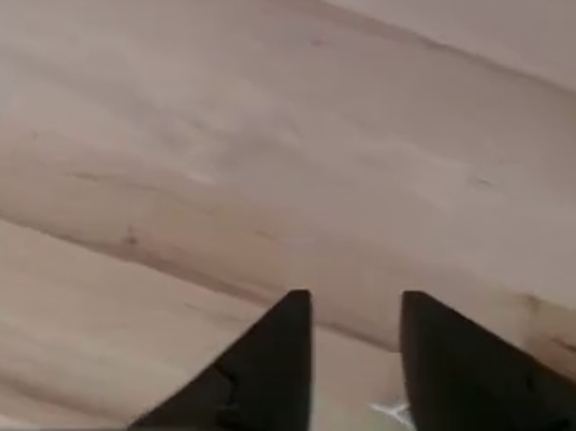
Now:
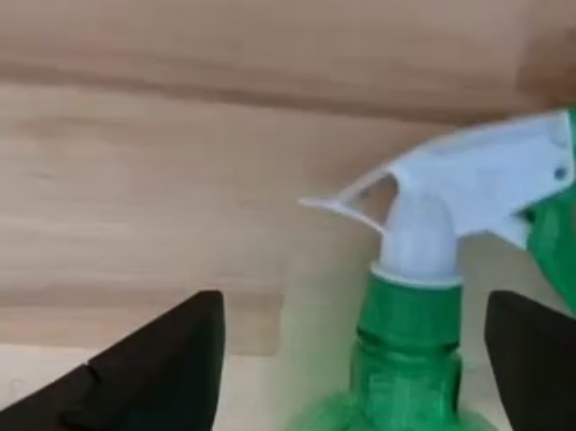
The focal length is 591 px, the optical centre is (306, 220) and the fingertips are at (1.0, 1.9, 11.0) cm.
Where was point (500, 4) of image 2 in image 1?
[510, 313]
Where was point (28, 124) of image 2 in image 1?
[214, 316]
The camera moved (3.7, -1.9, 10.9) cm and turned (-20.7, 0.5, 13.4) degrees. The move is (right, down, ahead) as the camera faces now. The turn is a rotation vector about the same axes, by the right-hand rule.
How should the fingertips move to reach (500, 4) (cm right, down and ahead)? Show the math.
Same point in image 1: (510, 313)
Lens distortion: small
Corrected for the turn = (510, 313) rotated by (20.7, -0.5, -13.4) degrees = (500, 48)
Shift in y = 48 - 4 = 44 px
Pixels from centre = 48 - 220 = -172 px
Depth = (focal length * move down - pixels from centre * move ahead) / shift = (591 * (-1.9) - (-172) * 10.9) / 44 = (-1122.9 - (-1874.8)) / 44 = 751.9 / 44 = 17.1 cm
Right of the camera = (x - centre x) * depth / focal length = (500 - 306) * 17.1 / 591 = 5.6 cm
Down from the camera = (y - centre y) * depth / focal length = (4 - 220) * 17.1 / 591 = -6.2 cm
Offset = (right, down, depth) - fingertips = (5.6, -6.2, 17.1) - (1.0, 1.9, 11.0) = (4.6, -8.1, 6.1) cm
Between the fingers? no
